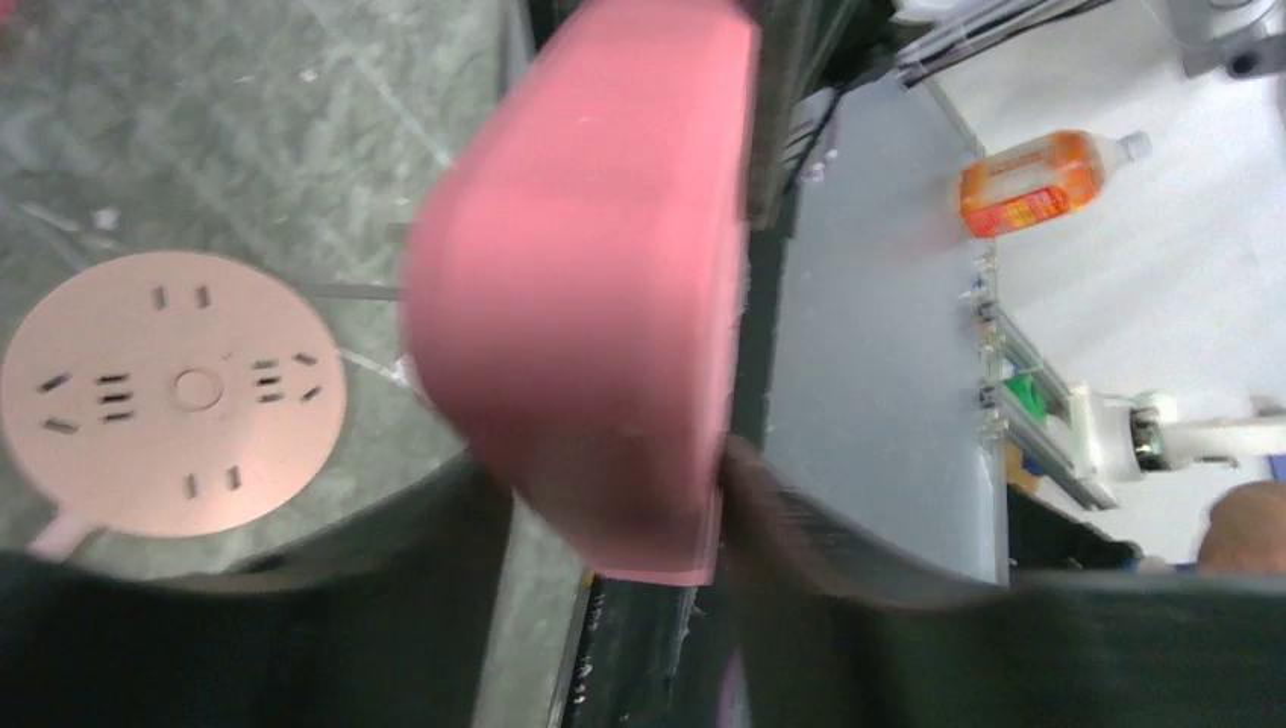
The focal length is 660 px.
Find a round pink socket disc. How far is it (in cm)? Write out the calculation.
Position in the image: (172, 370)
Opposite edges: (172, 252), (172, 536)
Size in pixels = 536 - 252 = 284 px
Actual size ≈ 9.8 cm
Depth = focal length × actual size / size in pixels = 660 × 9.8 / 284 = 22.8 cm
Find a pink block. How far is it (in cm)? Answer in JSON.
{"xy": [578, 249], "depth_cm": 5.9}
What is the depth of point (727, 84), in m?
0.084
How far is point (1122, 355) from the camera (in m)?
1.747
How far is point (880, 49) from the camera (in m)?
0.466
